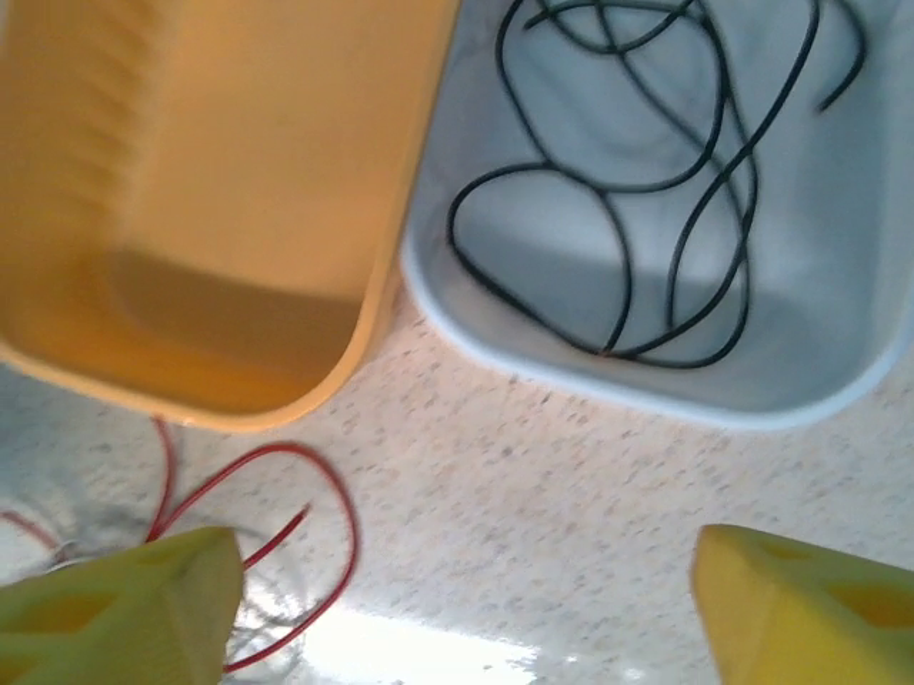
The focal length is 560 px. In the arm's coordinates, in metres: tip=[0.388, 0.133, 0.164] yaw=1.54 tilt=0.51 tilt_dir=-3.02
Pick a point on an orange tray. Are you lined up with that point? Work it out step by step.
Orange tray: pixel (210, 156)
Spot straight below the gripper: (495, 444)
Offset right in the picture ≈ -0.126 m
Offset up in the picture ≈ 0.131 m
Picture right, in the arm's axes = (cos(yaw), sin(yaw)) = (cos(1.54), sin(1.54)) = (0.031, 1.000)
Picture up, in the arm's axes = (-sin(yaw), cos(yaw)) = (-1.000, 0.031)
Move = offset right × picture right + offset up × picture up = -0.126 × (0.031, 1.000) + 0.131 × (-1.000, 0.031) = (-0.135, -0.122) m
Target = tip + move = (0.388, 0.133) + (-0.135, -0.122) = (0.253, 0.011) m
Distance to move = √((-0.135)² + (-0.122)²) = 0.182 m
Lined up (within 0.02 m)? 0.182 ≥ 0.02, so no
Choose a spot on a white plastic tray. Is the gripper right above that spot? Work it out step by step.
White plastic tray: pixel (833, 239)
Spot straight below the gripper: (495, 444)
Offset right in the picture ≈ 0.131 m
Offset up in the picture ≈ 0.080 m
Picture right, in the arm's axes = (cos(yaw), sin(yaw)) = (cos(1.54), sin(1.54)) = (0.031, 1.000)
Picture up, in the arm's axes = (-sin(yaw), cos(yaw)) = (-1.000, 0.031)
Move = offset right × picture right + offset up × picture up = 0.131 × (0.031, 1.000) + 0.080 × (-1.000, 0.031) = (-0.076, 0.133) m
Target = tip + move = (0.388, 0.133) + (-0.076, 0.133) = (0.312, 0.266) m
Distance to move = √((-0.076)² + 0.133²) = 0.153 m
Lined up (within 0.02 m)? 0.153 ≥ 0.02, so no
